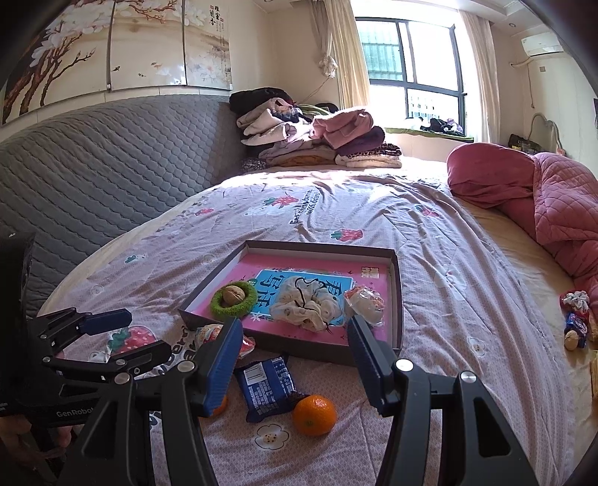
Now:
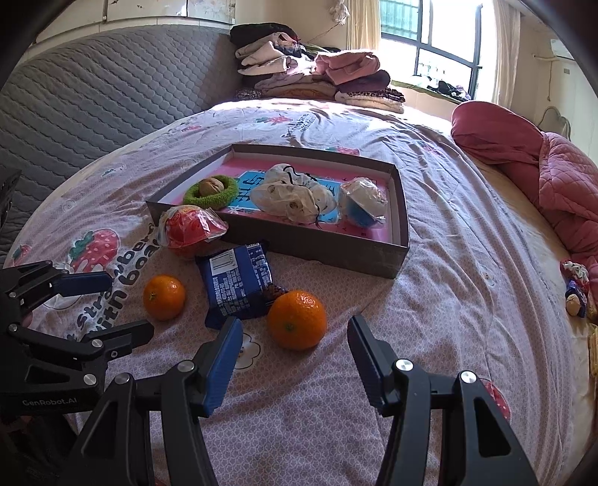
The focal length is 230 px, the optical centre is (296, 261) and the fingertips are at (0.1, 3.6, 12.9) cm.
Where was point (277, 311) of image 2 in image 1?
[299, 413]
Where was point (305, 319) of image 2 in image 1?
[319, 418]
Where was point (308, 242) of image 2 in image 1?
[320, 352]
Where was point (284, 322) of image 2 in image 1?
[305, 420]
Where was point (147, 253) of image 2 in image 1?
[186, 357]
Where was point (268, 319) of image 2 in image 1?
[293, 415]
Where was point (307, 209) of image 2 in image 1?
[317, 327]
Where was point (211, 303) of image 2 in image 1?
[249, 407]
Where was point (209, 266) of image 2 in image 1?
[244, 377]
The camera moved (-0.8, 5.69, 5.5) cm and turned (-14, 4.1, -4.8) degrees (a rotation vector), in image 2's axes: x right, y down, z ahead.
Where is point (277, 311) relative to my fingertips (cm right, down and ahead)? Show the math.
In image 1: (299, 413)
Lens distortion: too large to triangulate
Depth ≈ 14.8 cm
Right of the camera = (x − centre x) × depth ÷ focal length = (277 − 296) × 14.8 ÷ 230 = -1.2 cm
Down from the camera = (y − centre y) × depth ÷ focal length = (311 − 261) × 14.8 ÷ 230 = 3.2 cm
From the fingertips = (right, down, depth) − fingertips = (-1.2, 3.2, 14.8) − (0.1, 3.6, 12.9) = (-1.3, -0.4, 1.9) cm
Would the fingertips close on that exact spot? no
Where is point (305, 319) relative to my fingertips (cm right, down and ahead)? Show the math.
In image 1: (319, 418)
Lens distortion: too large to triangulate
Depth ≈ 14.1 cm
Right of the camera ≈ 0.5 cm
Down from the camera ≈ 3.7 cm
From the fingertips = (right, down, depth) − fingertips = (0.5, 3.7, 14.1) − (0.1, 3.6, 12.9) = (0.4, 0.1, 1.2) cm
Would the fingertips close on that exact spot? maybe
